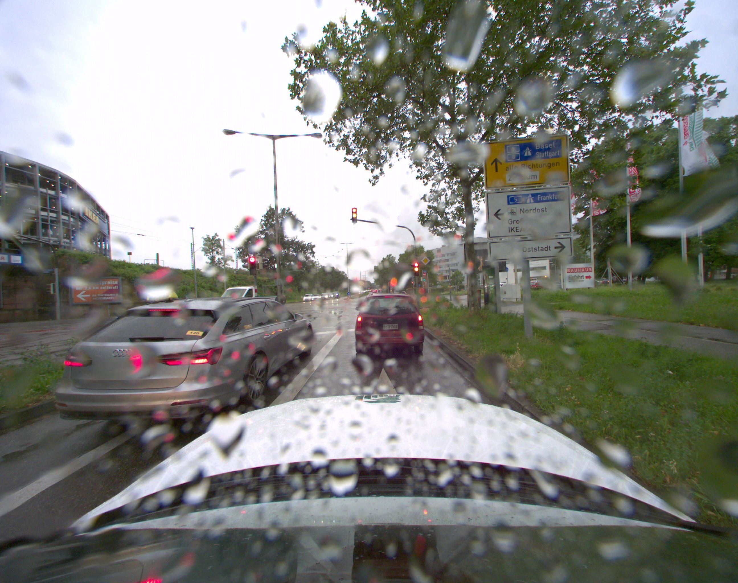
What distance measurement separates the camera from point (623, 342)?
5.40 metres

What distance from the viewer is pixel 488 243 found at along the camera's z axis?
6.82 m

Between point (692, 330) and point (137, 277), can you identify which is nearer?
point (692, 330)

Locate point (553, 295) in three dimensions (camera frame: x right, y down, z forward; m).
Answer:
(12.31, 0.36, 18.95)

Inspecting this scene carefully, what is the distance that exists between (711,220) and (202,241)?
53.3m

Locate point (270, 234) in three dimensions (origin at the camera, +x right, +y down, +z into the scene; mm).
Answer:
(-23045, -12032, 61244)

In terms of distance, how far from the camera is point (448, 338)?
785 cm

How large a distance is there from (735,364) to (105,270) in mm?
43201

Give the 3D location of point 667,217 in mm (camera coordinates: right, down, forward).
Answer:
(32234, -7895, 30353)

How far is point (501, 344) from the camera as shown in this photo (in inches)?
252

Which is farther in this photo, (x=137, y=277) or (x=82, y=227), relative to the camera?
(x=82, y=227)

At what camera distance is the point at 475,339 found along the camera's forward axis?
6937 millimetres

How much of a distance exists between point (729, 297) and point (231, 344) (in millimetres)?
18380

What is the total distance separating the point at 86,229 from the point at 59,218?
13154 mm

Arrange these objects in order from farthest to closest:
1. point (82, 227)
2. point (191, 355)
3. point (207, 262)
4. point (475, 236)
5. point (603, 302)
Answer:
point (82, 227)
point (207, 262)
point (603, 302)
point (475, 236)
point (191, 355)

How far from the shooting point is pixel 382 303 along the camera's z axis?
6.25m

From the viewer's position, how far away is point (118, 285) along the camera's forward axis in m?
30.3

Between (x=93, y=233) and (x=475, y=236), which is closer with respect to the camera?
(x=475, y=236)

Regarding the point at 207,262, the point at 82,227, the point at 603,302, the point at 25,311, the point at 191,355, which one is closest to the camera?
the point at 191,355

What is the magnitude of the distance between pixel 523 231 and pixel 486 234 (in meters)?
0.87

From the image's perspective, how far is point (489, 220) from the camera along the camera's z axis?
22.4ft

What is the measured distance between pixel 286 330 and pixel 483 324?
6.52 metres

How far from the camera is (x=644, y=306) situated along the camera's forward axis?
37.3ft
